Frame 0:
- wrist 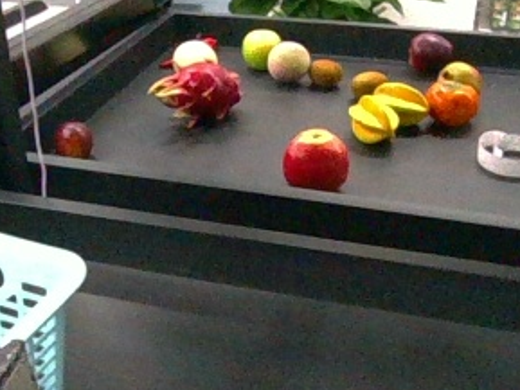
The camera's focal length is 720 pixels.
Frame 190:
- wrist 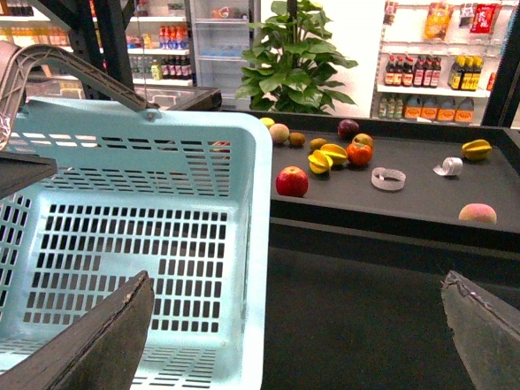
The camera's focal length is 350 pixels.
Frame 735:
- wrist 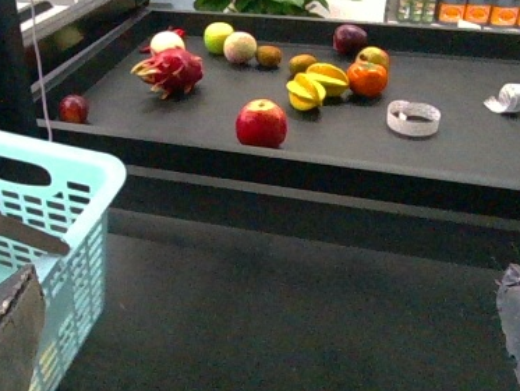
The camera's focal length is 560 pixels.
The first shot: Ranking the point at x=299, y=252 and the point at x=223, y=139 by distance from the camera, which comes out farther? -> point at x=223, y=139
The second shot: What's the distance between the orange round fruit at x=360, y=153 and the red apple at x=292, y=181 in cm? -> 33.0
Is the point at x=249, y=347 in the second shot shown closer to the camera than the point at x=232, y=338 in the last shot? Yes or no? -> yes
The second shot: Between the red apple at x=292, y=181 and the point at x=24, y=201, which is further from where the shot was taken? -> red apple at x=292, y=181
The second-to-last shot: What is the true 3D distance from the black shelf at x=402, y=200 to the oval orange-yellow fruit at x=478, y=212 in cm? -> 19.9
